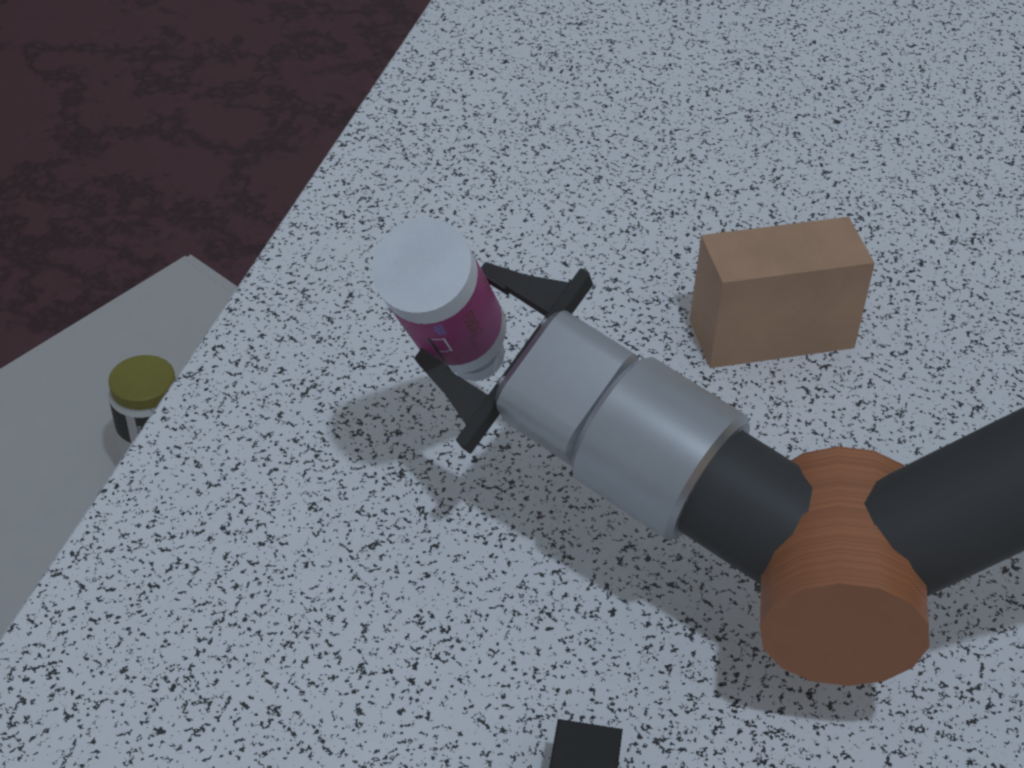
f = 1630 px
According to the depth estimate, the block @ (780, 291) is 89.1 centimeters from the camera.
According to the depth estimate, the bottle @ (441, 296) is 73.1 centimeters from the camera.
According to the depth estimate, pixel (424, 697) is 76.4 centimeters from the camera.
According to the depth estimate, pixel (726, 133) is 108.0 centimeters from the camera.
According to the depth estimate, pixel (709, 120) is 108.9 centimeters from the camera.
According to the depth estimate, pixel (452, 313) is 74.2 centimeters from the camera.
